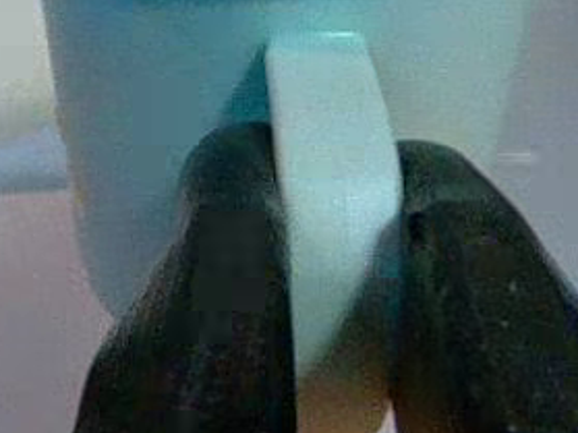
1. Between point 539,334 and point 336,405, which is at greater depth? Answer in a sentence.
Point 336,405 is the farther one.
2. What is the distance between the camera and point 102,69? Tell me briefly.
Approximately 0.111 m.
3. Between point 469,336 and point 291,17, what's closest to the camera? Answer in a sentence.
Point 469,336 is closer.
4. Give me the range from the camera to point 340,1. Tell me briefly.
0.090 m, roughly.
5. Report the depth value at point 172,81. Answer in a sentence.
The depth is 0.104 m.
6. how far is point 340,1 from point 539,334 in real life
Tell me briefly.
Roughly 0.043 m.
